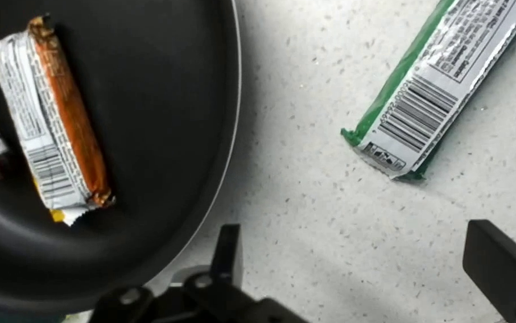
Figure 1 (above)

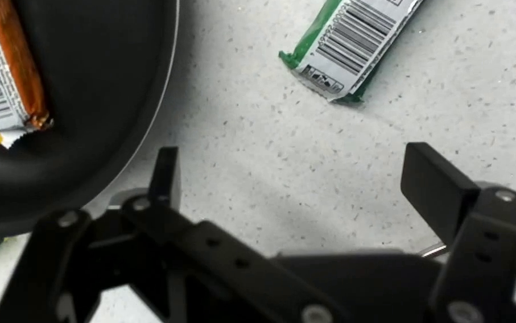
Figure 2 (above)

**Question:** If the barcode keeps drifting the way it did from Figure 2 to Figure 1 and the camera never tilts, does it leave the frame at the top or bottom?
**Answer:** bottom

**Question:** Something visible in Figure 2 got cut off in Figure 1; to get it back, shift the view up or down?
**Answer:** down

